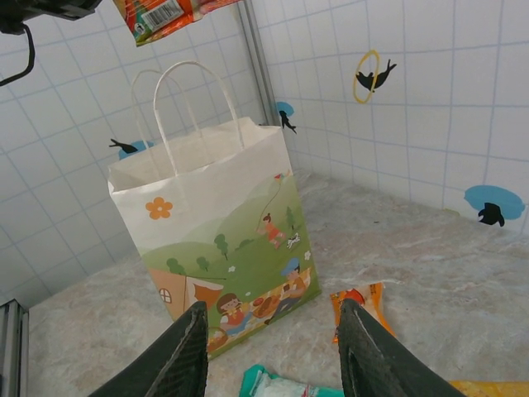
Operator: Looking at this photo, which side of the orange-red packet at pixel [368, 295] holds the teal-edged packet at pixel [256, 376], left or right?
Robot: Left
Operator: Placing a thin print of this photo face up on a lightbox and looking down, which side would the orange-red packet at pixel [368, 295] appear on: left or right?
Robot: Right
